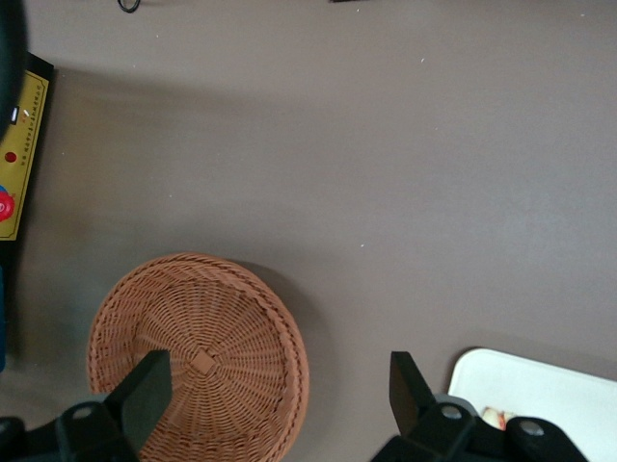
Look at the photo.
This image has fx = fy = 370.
Need depth of the spot at pixel (388,438) from the camera. [cm]
Maybe 46.6 cm.
distance the spot at pixel (413,55) and the spot at pixel (255,51)
[cm]
Roughly 19.8 cm in a straight line.
Distance between the spot at pixel (337,227) and the spot at pixel (68,249) please
[cm]
Straight line: 39.3 cm.
How far off is the spot at pixel (413,55) from whoever took this picture? [cm]
Estimated at 44.6 cm.
